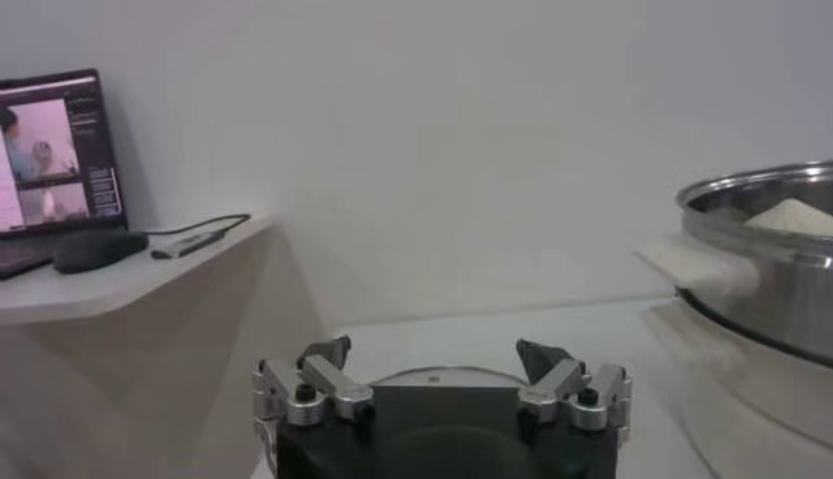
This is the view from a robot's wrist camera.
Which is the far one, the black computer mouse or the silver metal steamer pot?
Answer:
the black computer mouse
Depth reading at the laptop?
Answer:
~66.8 cm
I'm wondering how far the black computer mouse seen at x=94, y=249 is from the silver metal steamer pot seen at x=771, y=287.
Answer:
~62.0 cm
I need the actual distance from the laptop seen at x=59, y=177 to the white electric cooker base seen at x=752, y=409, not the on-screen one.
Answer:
~90.6 cm
